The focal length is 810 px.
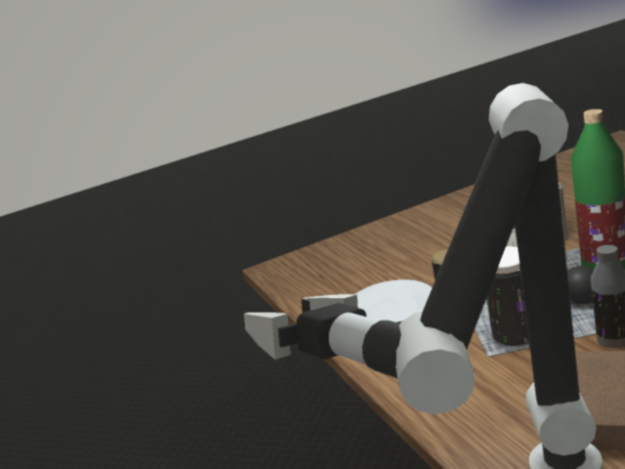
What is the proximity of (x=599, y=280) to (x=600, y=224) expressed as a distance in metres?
0.212

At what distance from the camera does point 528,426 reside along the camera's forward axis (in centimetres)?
115.6

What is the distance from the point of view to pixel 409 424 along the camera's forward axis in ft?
4.005

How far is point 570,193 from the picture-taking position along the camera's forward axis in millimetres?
1897

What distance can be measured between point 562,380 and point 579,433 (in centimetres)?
7.2

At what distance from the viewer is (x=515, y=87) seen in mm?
880

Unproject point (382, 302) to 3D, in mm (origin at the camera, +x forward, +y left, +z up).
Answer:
(1592, -137, -133)

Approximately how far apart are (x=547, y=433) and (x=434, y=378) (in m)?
0.322

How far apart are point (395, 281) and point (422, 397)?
2.943ft

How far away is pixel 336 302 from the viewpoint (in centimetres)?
92.9

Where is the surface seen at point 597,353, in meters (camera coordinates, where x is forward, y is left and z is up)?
(1.213, -0.426, -0.178)

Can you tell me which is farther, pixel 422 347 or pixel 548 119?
pixel 548 119

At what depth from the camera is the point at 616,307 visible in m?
1.255

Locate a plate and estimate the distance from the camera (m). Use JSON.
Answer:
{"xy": [394, 299], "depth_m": 1.593}

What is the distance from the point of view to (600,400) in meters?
1.110

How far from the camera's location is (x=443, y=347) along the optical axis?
0.719m

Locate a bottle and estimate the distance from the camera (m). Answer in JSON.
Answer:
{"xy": [600, 192], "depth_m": 1.409}
